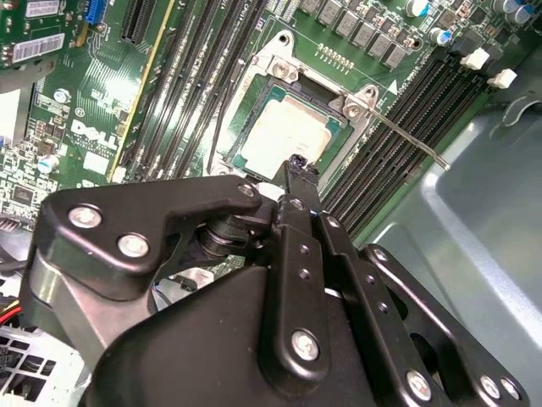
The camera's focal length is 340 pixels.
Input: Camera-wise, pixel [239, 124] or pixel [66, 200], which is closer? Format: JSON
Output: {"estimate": "pixel [66, 200]"}
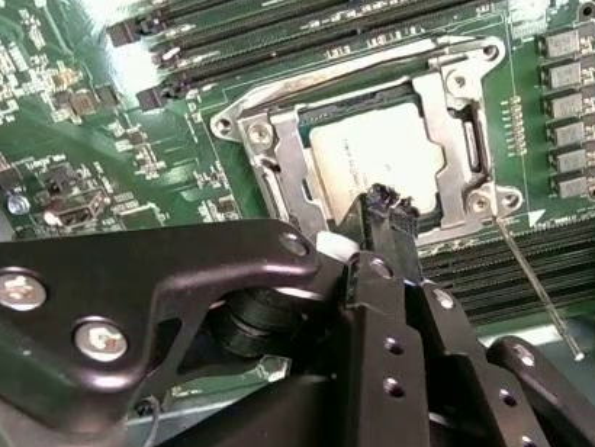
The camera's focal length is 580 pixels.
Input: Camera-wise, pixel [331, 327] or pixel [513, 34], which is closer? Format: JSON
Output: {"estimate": "pixel [331, 327]"}
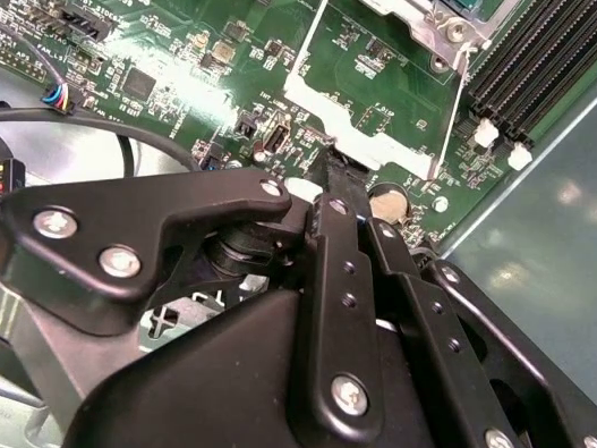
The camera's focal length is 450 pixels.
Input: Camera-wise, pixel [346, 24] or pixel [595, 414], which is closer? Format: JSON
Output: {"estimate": "pixel [595, 414]"}
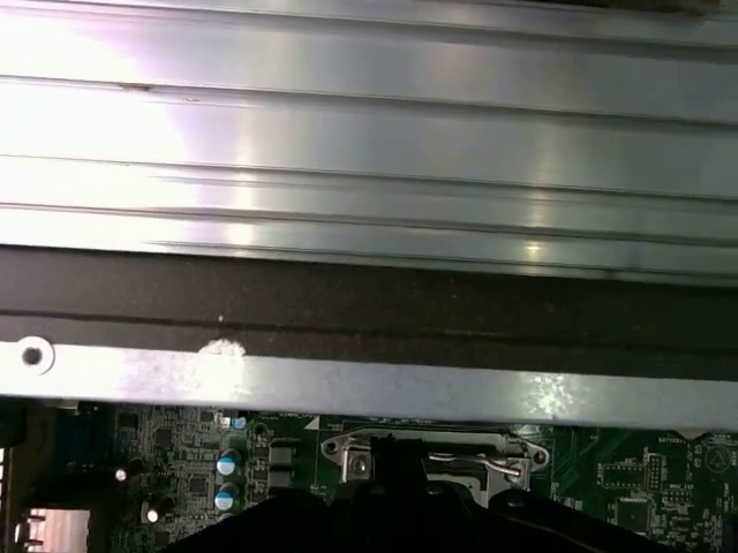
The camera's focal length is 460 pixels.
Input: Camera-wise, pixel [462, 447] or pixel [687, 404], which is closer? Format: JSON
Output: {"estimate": "pixel [687, 404]"}
